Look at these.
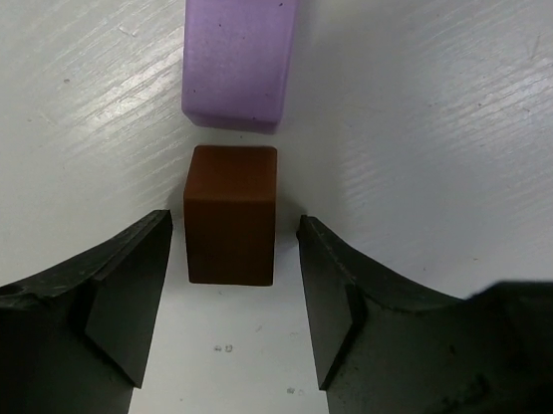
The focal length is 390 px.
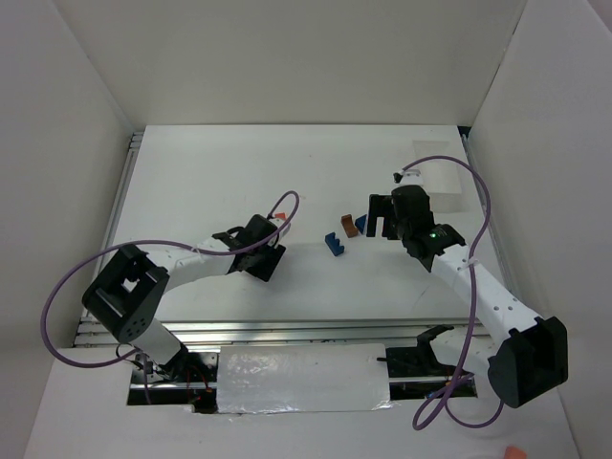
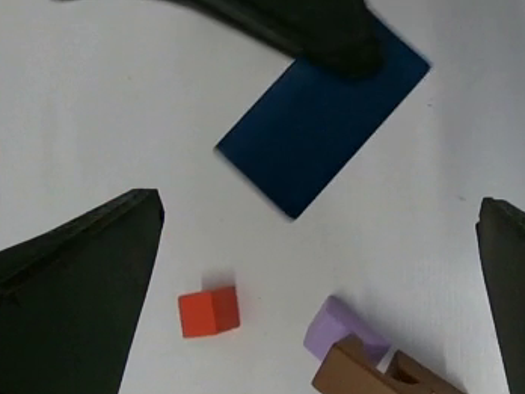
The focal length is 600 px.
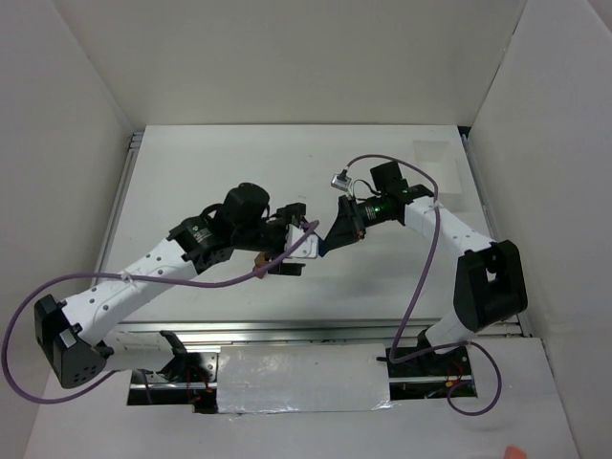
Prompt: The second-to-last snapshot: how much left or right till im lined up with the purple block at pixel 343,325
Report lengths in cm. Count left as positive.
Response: -0.8

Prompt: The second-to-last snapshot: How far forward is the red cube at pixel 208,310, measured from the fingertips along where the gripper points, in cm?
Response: 8.6

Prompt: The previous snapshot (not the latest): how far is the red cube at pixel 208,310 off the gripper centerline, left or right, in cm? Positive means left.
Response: 8.3

